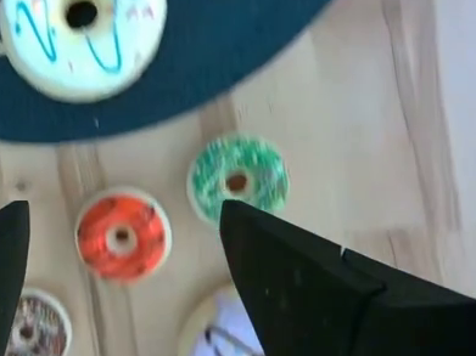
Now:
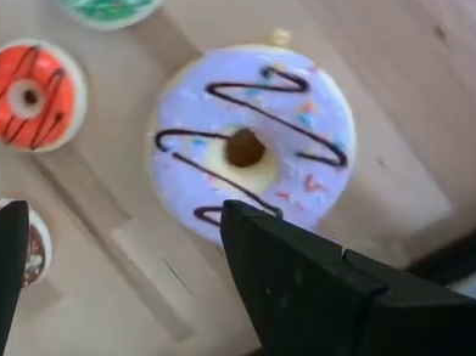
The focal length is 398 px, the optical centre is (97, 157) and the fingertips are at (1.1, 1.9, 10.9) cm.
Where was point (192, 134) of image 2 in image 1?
[237, 343]
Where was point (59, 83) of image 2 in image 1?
[154, 245]
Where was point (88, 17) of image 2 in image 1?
[204, 214]
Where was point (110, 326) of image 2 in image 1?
out of view
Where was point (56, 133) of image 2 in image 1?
[129, 277]
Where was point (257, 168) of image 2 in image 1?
out of view
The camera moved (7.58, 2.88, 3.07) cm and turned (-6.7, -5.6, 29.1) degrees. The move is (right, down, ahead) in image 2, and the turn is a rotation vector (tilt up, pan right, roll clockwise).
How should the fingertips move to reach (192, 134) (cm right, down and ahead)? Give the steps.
Same point in image 1: (237, 343)
Lens distortion: small
Corrected for the turn = (237, 343) rotated by (6.7, 5.6, -29.1) degrees = (339, 198)
Shift in x = 339 - 192 = 147 px
Pixels from centre = 339 - 97 = 242 px
Depth = (focal length · move right - pixels from centre · move ahead) / shift = (398 · 7.58 - 242 · 3.07) / 147 = (3016.84 - 742.94) / 147 = 2273.9 / 147 = 15.5 cm
Right of the camera = (x - centre x) · depth / focal length = (192 - 97) · 15.5 / 398 = 3.7 cm
Down from the camera = (y - centre y) · depth / focal length = (134 - 157) · 15.5 / 398 = -0.9 cm
From the fingertips = (right, down, depth) - fingertips = (3.7, -0.9, 15.5) - (1.1, 1.9, 10.9) = (2.6, -2.8, 4.6) cm
If I closed now, would that point be between the fingertips? no
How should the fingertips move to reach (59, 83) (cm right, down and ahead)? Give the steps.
Same point in image 1: (154, 245)
Lens distortion: small
Corrected for the turn = (154, 245) rotated by (6.7, 5.6, -29.1) degrees = (216, 152)
Shift in x = 216 - 59 = 157 px
Pixels from centre = 216 - 97 = 119 px
Depth = (focal length · move right - pixels from centre · move ahead) / shift = (398 · 7.58 - 119 · 3.07) / 157 = (3016.84 - 365.33) / 157 = 2651.51 / 157 = 16.9 cm
Right of the camera = (x - centre x) · depth / focal length = (59 - 97) · 16.9 / 398 = -1.6 cm
Down from the camera = (y - centre y) · depth / focal length = (83 - 157) · 16.9 / 398 = -3.1 cm
From the fingertips = (right, down, depth) - fingertips = (-1.6, -3.1, 16.9) - (1.1, 1.9, 10.9) = (-2.7, -5.0, 6.0) cm
If I closed now, would that point be between the fingertips? no
